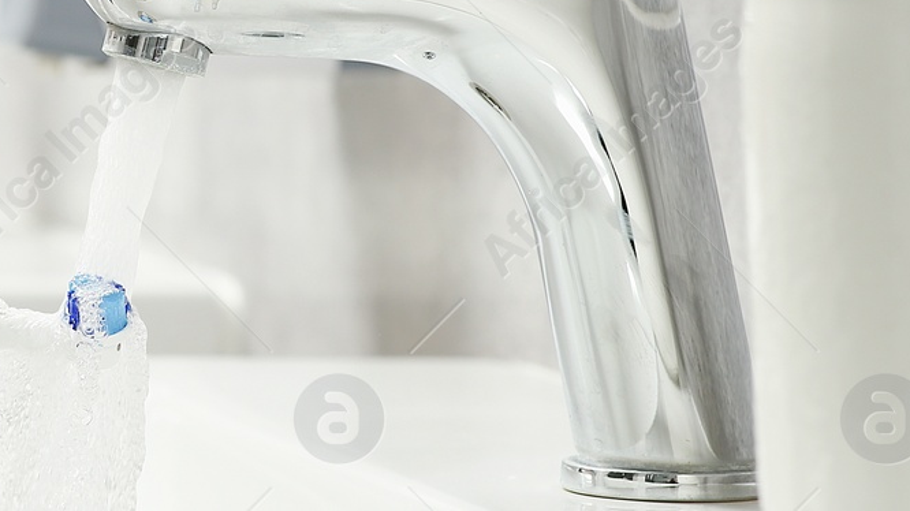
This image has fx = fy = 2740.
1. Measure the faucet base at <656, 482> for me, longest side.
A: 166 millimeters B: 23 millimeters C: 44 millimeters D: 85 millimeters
C
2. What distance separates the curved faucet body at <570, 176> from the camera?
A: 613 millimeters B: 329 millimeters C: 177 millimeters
A
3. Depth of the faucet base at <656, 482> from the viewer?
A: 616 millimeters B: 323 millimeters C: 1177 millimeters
A
